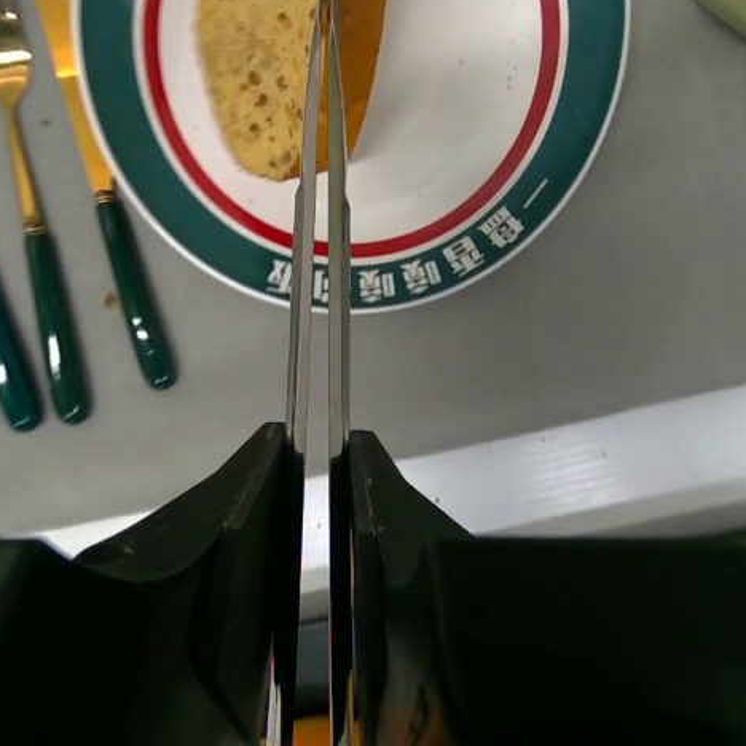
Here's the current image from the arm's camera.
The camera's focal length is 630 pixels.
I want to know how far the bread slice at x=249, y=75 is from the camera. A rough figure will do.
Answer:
209 mm
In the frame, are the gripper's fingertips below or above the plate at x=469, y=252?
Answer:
below
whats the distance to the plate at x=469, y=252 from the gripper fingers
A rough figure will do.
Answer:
126 mm
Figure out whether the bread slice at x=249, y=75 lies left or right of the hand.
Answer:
left
